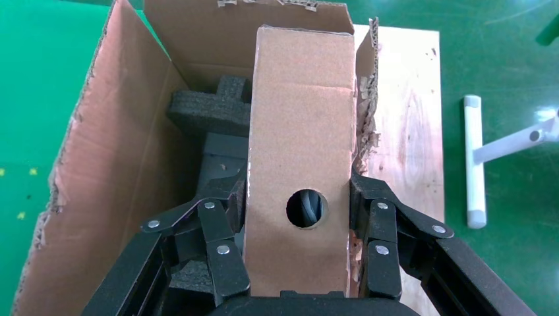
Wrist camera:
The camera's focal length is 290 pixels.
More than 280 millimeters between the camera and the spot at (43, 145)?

Yes.

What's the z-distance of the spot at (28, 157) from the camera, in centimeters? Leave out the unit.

48.4

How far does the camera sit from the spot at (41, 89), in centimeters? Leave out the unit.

50.3

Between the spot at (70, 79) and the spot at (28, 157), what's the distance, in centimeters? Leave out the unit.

15.1

